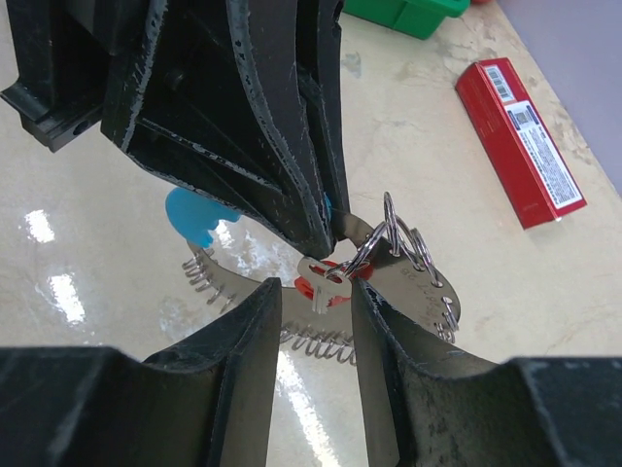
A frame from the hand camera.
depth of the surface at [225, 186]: 139 millimeters
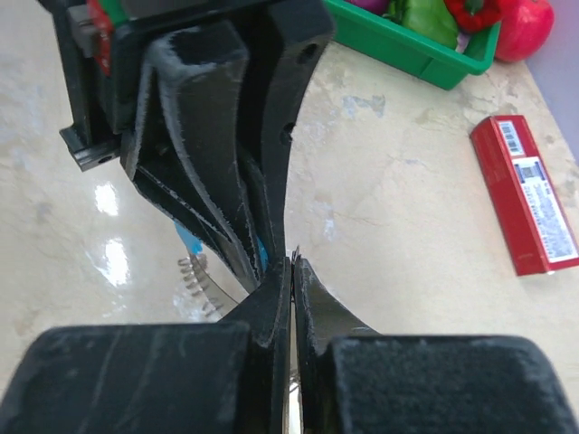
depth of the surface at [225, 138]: 109 millimeters
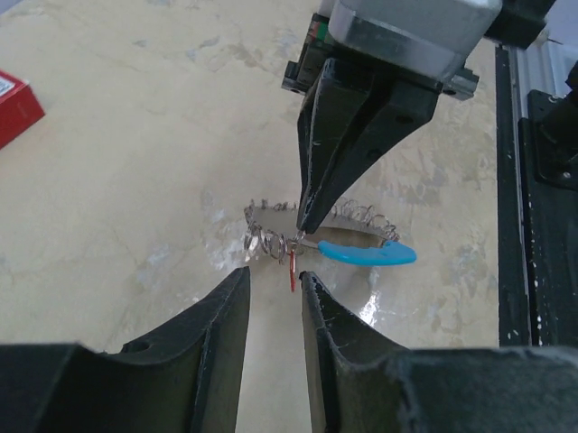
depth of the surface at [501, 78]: 600 millimeters
